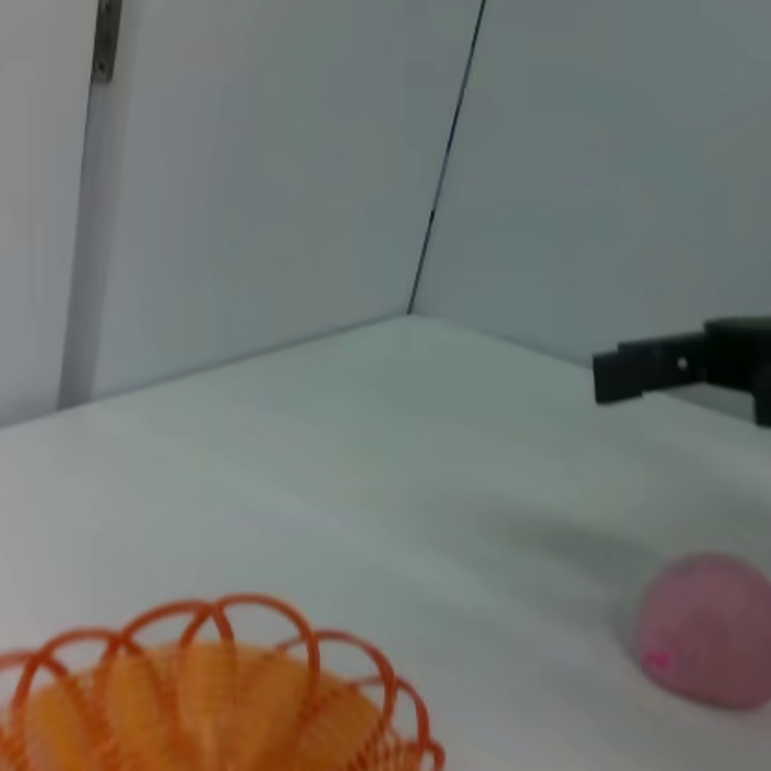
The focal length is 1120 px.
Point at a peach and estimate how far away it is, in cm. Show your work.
Location: (716, 631)
Edge pixels: (689, 699), (749, 562)
Span in pixels = √((749 − 689)² + (699 − 562)²) = 150 px
Real span ≈ 6.2 cm
Depth = focal length × real span / span in pixels = 1120 × 6.2 / 150 = 46.3 cm
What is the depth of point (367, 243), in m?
0.871
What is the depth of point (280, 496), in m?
0.585
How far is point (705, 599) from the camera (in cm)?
46.2
